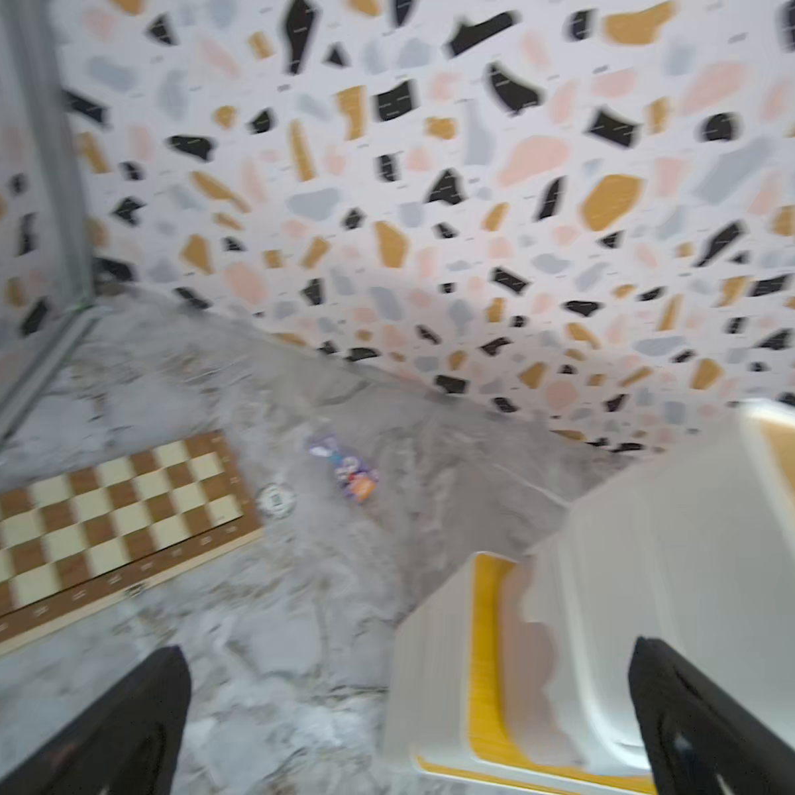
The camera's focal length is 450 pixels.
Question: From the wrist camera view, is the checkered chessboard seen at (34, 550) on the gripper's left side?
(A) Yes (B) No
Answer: A

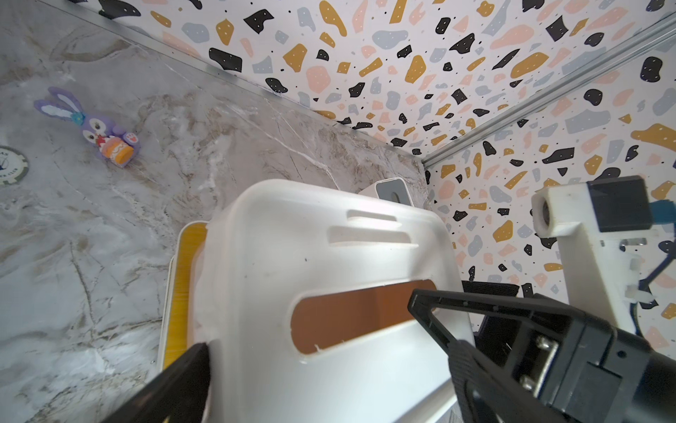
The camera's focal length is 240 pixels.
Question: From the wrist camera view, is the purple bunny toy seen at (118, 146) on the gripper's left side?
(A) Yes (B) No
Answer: A

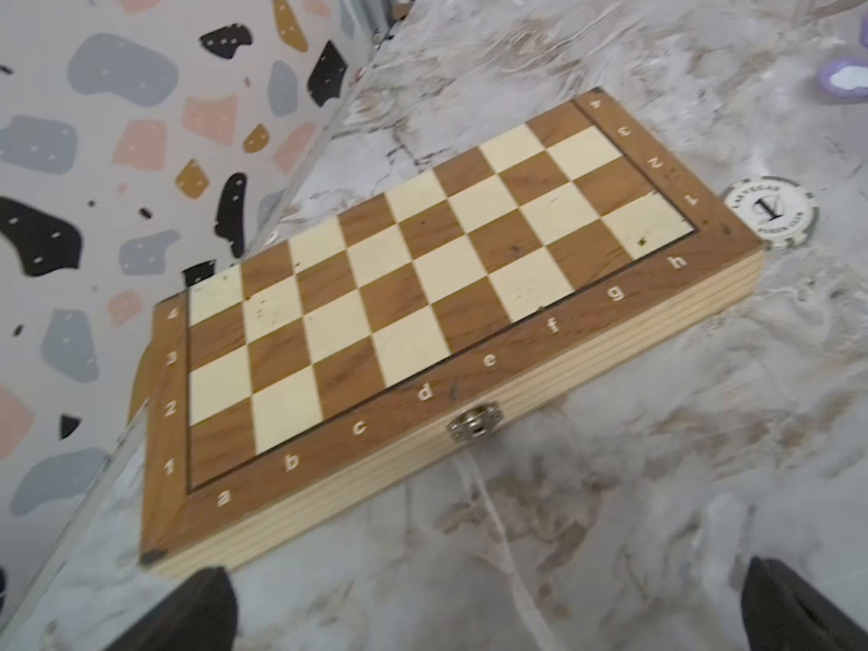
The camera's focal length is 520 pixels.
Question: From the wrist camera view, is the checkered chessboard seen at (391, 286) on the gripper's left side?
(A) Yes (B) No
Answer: A

